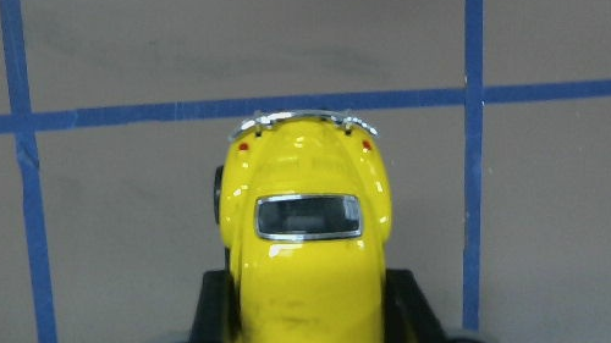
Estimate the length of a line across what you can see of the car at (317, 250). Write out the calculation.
True span ≈ 4.0 cm
Edges: (227, 250), (383, 250)
Span in pixels = 383 − 227 = 156 px
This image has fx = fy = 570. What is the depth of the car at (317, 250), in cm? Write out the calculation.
Depth = focal length × true span ÷ span in pixels = 570 × 4.0 ÷ 156 = 14.6 cm
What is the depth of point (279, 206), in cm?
14.1
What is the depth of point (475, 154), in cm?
31.8
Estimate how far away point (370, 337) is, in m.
0.140
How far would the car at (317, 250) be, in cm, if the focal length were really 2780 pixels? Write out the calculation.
Depth = focal length × true span ÷ span in pixels = 2780 × 4.0 ÷ 156 = 71.3 cm
